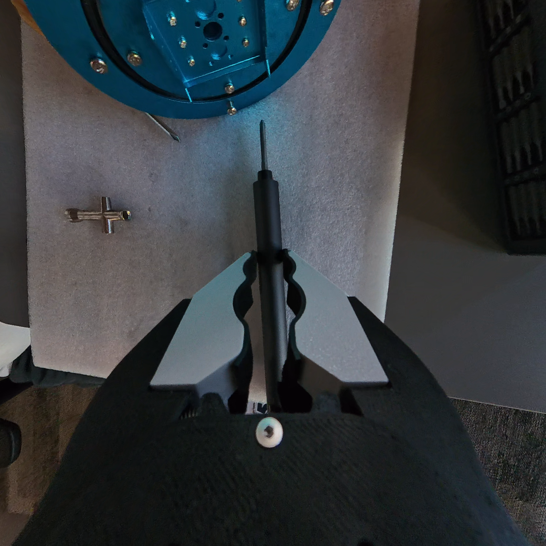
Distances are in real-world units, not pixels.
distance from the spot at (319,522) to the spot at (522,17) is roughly 0.209 m
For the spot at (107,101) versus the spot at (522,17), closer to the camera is the spot at (522,17).
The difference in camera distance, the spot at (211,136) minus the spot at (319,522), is 0.120 m.
